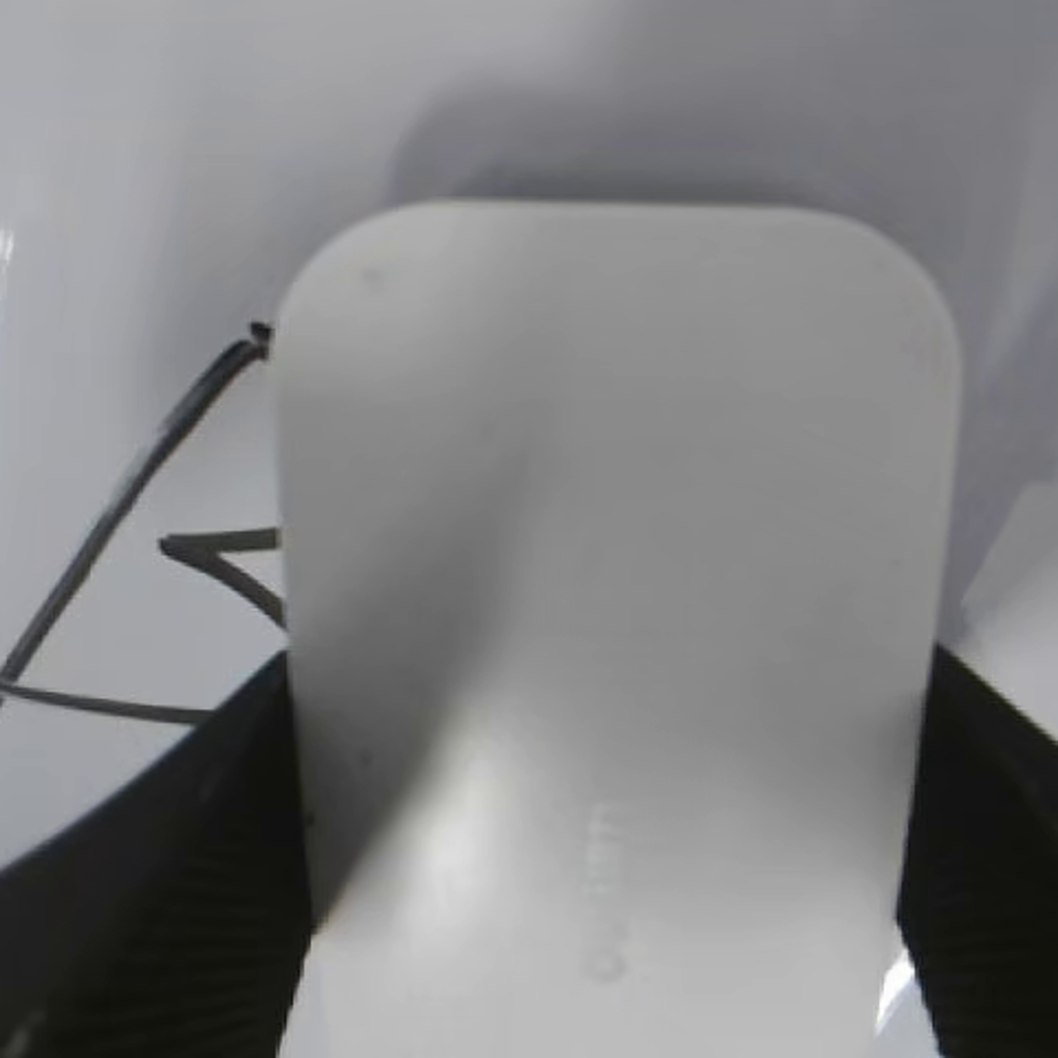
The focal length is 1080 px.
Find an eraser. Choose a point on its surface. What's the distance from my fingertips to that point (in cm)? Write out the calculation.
Where the fingertips would meet: pixel (604, 715), depth ≈ 12.1 cm
Eraser: pixel (611, 596), depth ≈ 9.8 cm
Forward = object depth - fingertip depth = 9.8 - 12.1 = -2.3 cm
Right of the fingertips ≈ 0.1 cm
Down from the fingertips ≈ -1.6 cm
Distance = √(forward² + right² + down²) = √((-2.3)² + 0.1² + (-1.6)²) = 2.8 cm
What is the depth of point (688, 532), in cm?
9.6
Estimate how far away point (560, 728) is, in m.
0.10
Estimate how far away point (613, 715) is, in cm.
10.1
